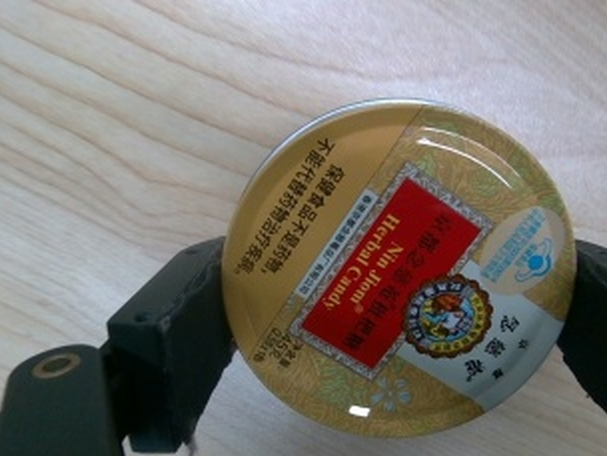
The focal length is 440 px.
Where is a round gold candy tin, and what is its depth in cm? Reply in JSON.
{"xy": [400, 257], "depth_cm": 7.9}
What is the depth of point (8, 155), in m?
0.11
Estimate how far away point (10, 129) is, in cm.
10.8
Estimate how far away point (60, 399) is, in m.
0.06
